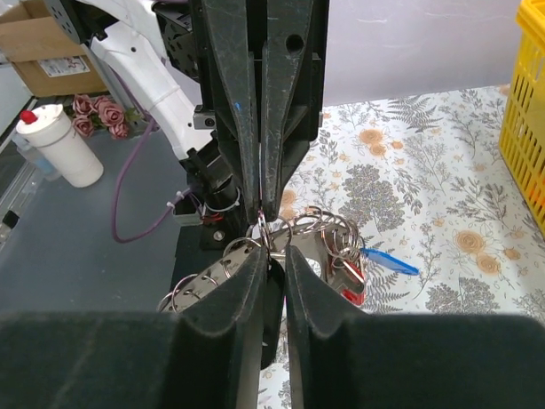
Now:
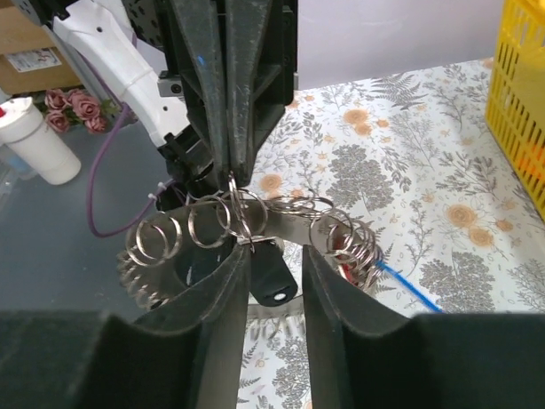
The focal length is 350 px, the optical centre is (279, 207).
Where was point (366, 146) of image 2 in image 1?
[379, 166]
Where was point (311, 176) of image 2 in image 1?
[324, 193]
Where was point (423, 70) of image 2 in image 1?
[440, 94]
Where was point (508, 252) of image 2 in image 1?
[514, 281]
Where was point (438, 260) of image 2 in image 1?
[444, 284]
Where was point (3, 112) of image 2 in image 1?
[36, 117]
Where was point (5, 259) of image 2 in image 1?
[29, 256]
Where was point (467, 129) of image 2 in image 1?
[480, 155]
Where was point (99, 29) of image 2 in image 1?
[133, 49]
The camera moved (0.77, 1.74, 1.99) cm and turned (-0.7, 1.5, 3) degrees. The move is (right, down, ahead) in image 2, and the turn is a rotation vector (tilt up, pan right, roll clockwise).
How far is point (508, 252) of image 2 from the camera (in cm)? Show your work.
In image 1: (514, 281)
Lens distortion: small
Corrected for the turn = (514, 281) rotated by (0.7, -1.5, -3) degrees = (504, 263)
Shift in y = 263 - 252 = 11 px
Pixels from centre = 263 - 207 = 56 px
Depth = (focal length * move down - pixels from centre * move ahead) / shift = (350 * 1.74 - 56 * 1.99) / 11 = (609 - 111.44) / 11 = 497.56 / 11 = 45.2 cm
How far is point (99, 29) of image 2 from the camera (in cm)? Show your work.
In image 1: (133, 49)
Lens distortion: small
Corrected for the turn = (133, 49) rotated by (0.7, -1.5, -3) degrees = (113, 50)
Shift in y = 50 - 29 = 21 px
Pixels from centre = 50 - 207 = -157 px
Depth = (focal length * move down - pixels from centre * move ahead) / shift = (350 * 1.74 - (-157) * 1.99) / 21 = (609 - (-312.43)) / 21 = 921.43 / 21 = 43.9 cm
